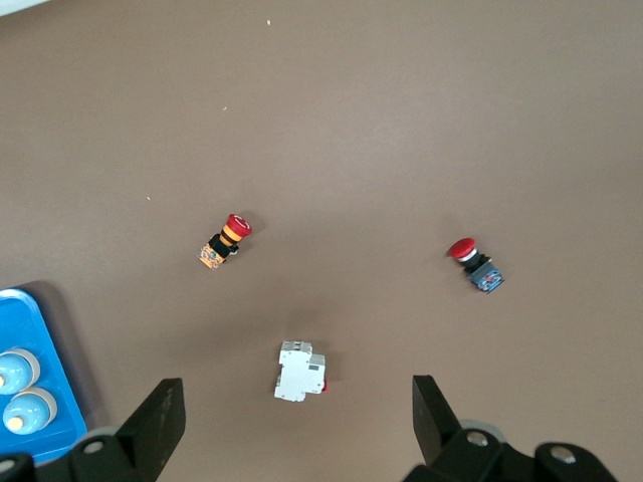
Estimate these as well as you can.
> how far away is point (0,322) from the camera in this shot
Roughly is fine.
approx. 57 centimeters
> What's the z-distance of point (65,173) from the camera? Roughly is fine.
approx. 54 centimeters
> Work out how far point (118,277) is from the camera's viewpoint. Roughly is fine.
approx. 57 centimeters
> Depth-wise, which is further back, point (327,56) or point (135,442)?
point (327,56)
> Along the viewing direction, how far away is point (269,162)? Roughly is fine.
approx. 54 centimeters
